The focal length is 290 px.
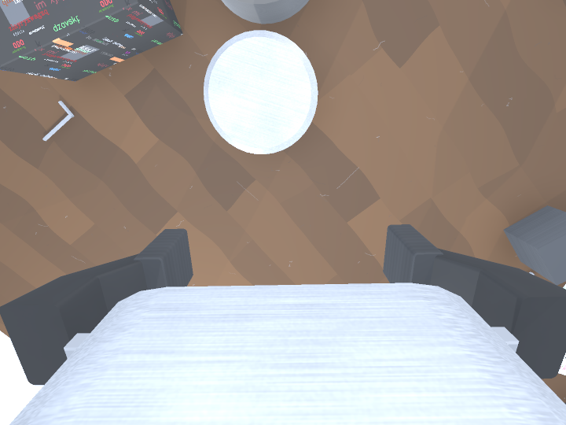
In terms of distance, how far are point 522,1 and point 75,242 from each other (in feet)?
1.65

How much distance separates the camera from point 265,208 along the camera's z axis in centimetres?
31.0

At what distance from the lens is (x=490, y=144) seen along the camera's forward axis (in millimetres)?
278

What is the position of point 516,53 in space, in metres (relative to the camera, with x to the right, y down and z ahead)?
(0.207, -0.140, 0.252)

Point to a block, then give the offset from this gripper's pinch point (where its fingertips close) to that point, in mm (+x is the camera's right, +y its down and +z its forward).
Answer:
(542, 242), offset (237, 10, 132)

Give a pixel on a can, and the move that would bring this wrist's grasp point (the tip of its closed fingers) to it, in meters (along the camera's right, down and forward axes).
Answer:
(260, 92), offset (-0.015, -0.085, 0.029)

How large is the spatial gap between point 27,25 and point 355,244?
327mm

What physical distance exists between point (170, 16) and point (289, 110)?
16.6 cm

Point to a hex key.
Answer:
(60,123)

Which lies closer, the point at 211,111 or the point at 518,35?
the point at 211,111

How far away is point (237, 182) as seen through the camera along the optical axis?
30.3 cm

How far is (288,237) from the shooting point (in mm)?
320

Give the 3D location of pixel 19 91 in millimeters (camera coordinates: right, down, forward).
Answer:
(-262, -120, 284)

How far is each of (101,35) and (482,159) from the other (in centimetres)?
34.8

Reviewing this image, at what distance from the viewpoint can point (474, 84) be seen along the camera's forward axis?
0.26 metres

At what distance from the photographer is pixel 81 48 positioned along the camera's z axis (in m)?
0.22

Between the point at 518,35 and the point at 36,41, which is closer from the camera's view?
the point at 36,41

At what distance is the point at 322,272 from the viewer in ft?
1.09

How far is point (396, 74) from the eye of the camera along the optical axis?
0.861ft
